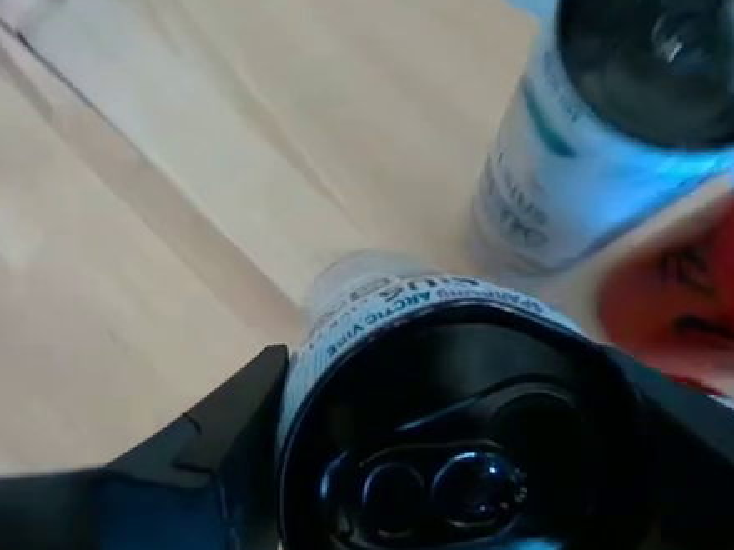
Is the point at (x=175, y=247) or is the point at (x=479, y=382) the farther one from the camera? The point at (x=175, y=247)
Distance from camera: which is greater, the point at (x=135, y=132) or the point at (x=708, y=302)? The point at (x=135, y=132)
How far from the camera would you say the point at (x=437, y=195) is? 270 millimeters
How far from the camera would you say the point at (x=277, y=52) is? 290 millimeters
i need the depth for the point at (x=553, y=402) 80 millimeters
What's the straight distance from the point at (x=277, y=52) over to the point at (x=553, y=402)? 262 millimeters
